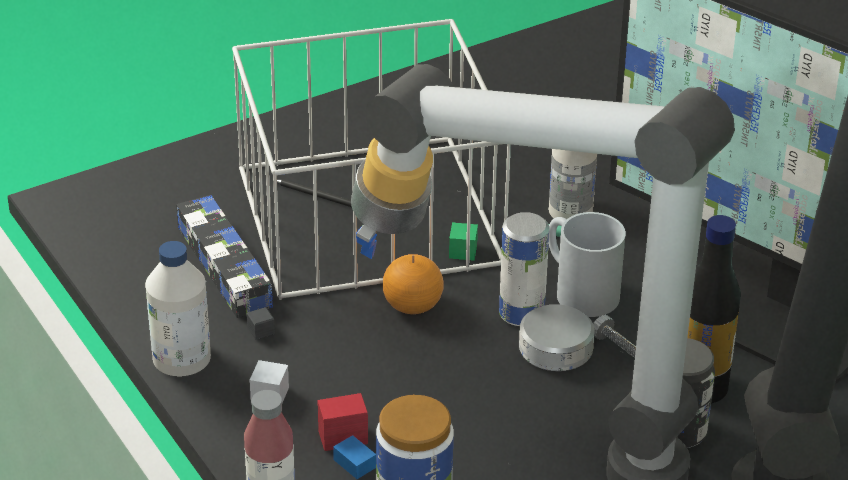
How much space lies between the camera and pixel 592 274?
7.781 feet

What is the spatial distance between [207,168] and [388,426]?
682 millimetres

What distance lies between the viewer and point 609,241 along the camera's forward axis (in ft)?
7.944

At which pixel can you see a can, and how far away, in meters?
[523,266], 2.334 meters

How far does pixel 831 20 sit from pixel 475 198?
674mm

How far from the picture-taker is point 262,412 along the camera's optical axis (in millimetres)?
2052

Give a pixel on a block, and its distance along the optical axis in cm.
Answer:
(342, 420), 220.9 cm

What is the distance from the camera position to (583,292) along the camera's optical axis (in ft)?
7.841

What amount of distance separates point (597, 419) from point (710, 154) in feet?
1.528

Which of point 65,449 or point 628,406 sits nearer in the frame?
point 65,449

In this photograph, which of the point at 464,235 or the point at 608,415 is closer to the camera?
the point at 608,415

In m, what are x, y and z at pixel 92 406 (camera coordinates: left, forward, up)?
(0.260, 1.616, -0.131)

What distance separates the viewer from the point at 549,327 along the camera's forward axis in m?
2.342

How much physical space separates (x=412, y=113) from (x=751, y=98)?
436 mm

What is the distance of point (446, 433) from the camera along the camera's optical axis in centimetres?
206.2

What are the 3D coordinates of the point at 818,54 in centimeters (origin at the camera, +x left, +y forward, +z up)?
(-42.0, 219.1, 19.7)

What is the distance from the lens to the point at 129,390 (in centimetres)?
348.8

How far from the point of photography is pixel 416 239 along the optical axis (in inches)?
99.35
